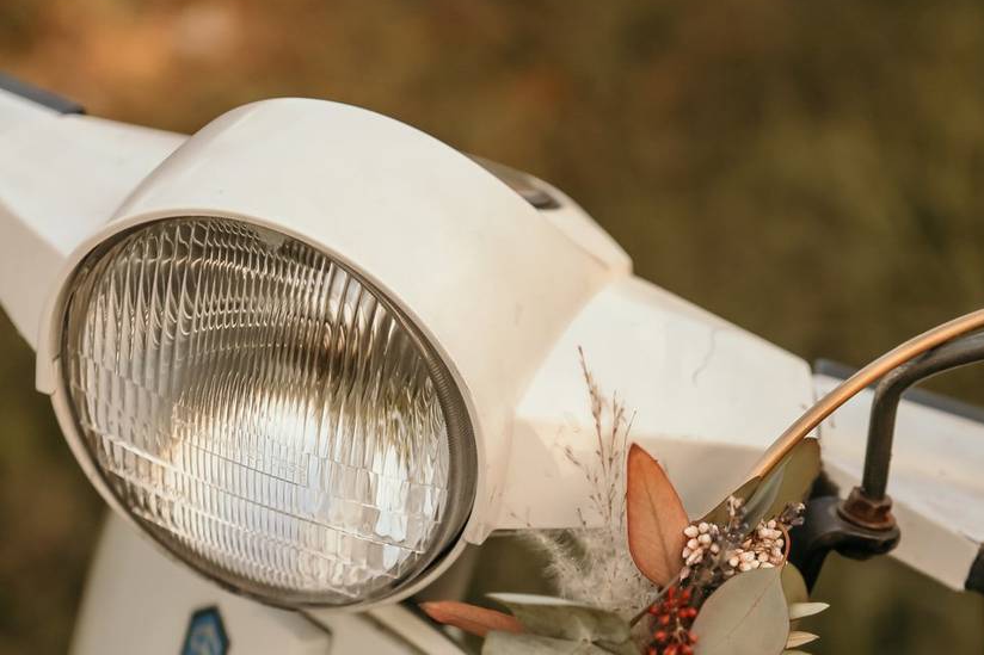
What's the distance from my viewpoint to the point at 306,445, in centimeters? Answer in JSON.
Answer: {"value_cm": 62.7}
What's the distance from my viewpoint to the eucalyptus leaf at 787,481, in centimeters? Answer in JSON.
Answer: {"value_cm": 59.4}
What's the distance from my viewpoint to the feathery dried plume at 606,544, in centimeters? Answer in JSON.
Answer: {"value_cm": 61.6}
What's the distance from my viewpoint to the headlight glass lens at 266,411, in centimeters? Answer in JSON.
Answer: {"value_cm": 62.9}
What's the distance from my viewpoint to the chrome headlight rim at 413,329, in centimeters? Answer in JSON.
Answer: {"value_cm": 58.6}
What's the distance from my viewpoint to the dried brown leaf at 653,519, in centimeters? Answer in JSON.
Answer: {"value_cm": 58.9}
